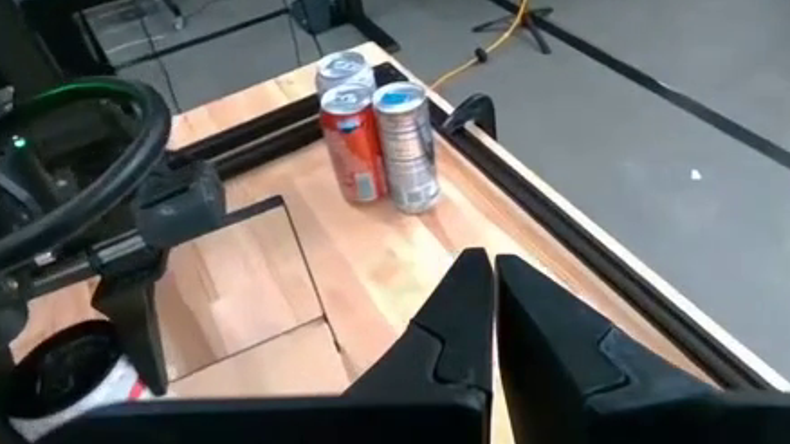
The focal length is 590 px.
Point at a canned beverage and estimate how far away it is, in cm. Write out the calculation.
Location: (399, 98)
Endpoints: (383, 151), (433, 143)
Size in the image = sqrt((433 - 383)^2 + (151 - 143)^2) = 51 px
True size: about 5.0 cm
Depth = focal length * true size / size in the image = 590 * 5.0 / 51 = 57.8 cm
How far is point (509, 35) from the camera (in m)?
2.683
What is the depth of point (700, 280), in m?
1.556
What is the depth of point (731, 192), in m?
1.797
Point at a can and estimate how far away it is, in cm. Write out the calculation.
Location: (343, 67)
Endpoints: (316, 76), (371, 68)
Size in the image = sqrt((371 - 316)^2 + (76 - 68)^2) = 56 px
True size: about 6.1 cm
Depth = focal length * true size / size in the image = 590 * 6.1 / 56 = 64.3 cm
